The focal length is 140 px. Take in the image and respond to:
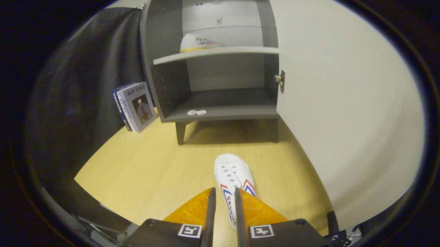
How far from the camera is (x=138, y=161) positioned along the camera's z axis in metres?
0.411

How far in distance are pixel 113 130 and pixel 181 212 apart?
0.810m

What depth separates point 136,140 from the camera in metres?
0.537

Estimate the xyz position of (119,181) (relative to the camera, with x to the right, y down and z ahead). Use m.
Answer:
(-0.347, 0.209, 0.322)

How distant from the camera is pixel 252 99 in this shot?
46.4cm

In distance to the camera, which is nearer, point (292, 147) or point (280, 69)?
point (280, 69)

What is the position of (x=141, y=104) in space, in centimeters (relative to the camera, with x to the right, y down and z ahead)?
(-39.9, -11.9, 60.4)

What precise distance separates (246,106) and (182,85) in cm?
28.6

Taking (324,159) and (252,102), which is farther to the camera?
(252,102)

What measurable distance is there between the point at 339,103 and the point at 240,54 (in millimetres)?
521

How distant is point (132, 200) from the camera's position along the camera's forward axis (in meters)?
0.262

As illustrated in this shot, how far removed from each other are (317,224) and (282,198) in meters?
0.131

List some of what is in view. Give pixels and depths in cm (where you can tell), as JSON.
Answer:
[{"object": "small metal latch", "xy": [280, 80], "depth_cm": 30.0}, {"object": "wooden floor", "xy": [147, 173], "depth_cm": 36.2}, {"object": "bottom shelf", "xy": [226, 110], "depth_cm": 39.8}, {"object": "small white scrap", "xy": [194, 112], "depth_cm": 40.9}, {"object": "shoe cabinet", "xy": [214, 56]}]

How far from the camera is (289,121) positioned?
28.0cm

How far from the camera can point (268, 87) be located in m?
0.532

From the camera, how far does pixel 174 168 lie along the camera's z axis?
0.376 meters

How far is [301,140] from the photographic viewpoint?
0.735 feet

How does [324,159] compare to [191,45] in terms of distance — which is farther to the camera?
[191,45]
